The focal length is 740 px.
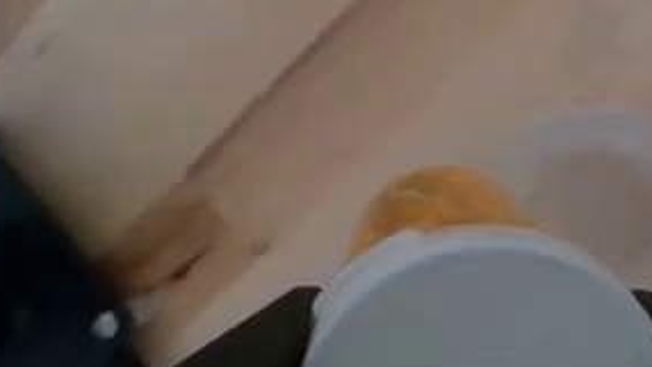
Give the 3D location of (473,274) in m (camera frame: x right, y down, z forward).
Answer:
(0.016, 0.010, 0.078)

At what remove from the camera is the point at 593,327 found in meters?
0.077

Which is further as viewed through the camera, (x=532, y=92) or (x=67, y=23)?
(x=67, y=23)

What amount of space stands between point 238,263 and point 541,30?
142 millimetres

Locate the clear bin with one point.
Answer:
[646, 192]

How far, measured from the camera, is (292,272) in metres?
0.284

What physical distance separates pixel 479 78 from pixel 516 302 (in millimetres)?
185

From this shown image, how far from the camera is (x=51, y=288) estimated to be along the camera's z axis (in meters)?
0.296

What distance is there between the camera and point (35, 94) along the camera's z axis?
12.11 inches

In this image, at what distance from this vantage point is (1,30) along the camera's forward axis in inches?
12.15

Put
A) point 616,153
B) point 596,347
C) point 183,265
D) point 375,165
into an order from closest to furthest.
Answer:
point 596,347
point 616,153
point 375,165
point 183,265

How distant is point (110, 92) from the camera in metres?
0.297

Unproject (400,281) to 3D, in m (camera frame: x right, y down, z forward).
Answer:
(0.008, 0.011, 0.079)

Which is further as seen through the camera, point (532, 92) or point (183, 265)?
point (183, 265)

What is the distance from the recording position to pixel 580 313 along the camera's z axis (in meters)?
0.077

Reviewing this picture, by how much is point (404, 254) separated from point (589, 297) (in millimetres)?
21

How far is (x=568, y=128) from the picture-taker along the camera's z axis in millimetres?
246

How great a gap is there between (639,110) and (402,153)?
0.083 m
